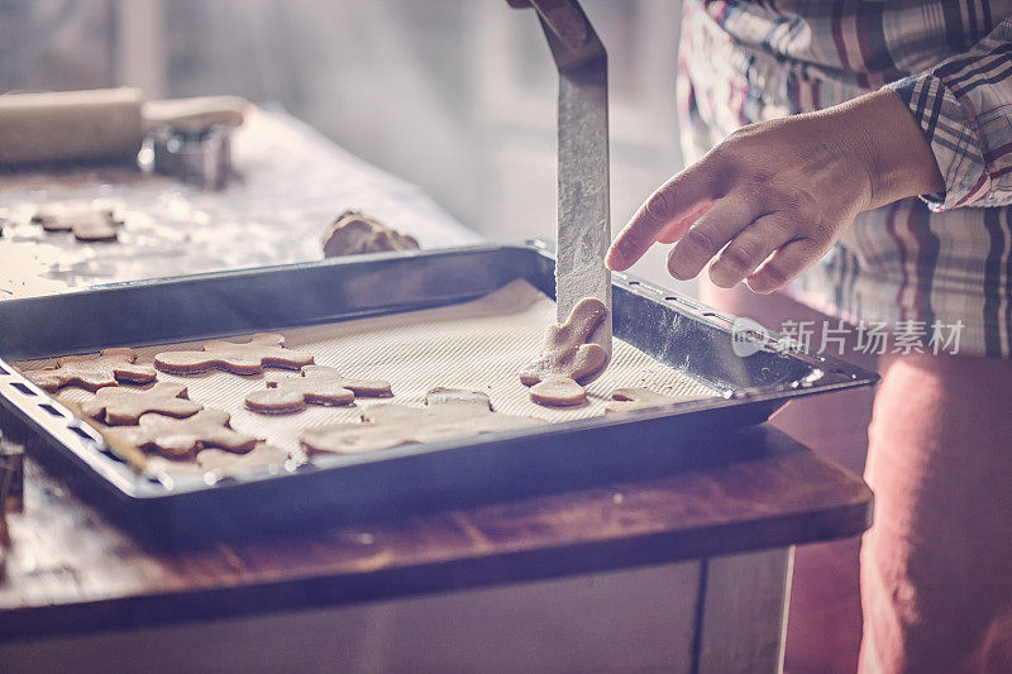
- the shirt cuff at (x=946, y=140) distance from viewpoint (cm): 98.4
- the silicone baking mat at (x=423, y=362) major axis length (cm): 44.3
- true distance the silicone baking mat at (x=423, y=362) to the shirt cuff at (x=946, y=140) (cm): 34.8
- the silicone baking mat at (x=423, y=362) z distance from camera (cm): 105.6
